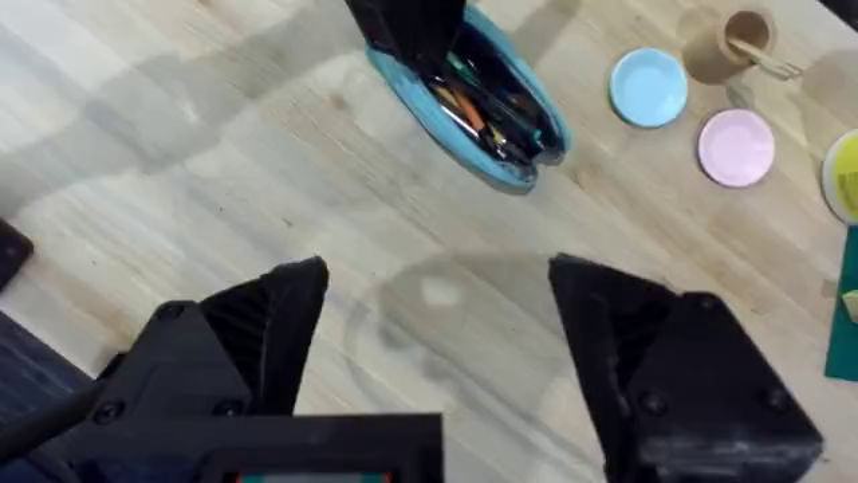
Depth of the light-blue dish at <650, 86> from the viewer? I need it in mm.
The light-blue dish at <650, 86> sits about 501 mm away.
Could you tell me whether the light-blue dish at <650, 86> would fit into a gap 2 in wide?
No.
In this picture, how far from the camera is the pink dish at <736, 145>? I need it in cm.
Roughly 50.6 cm from the viewpoint.
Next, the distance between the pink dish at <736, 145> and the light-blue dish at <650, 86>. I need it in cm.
About 10.9 cm apart.
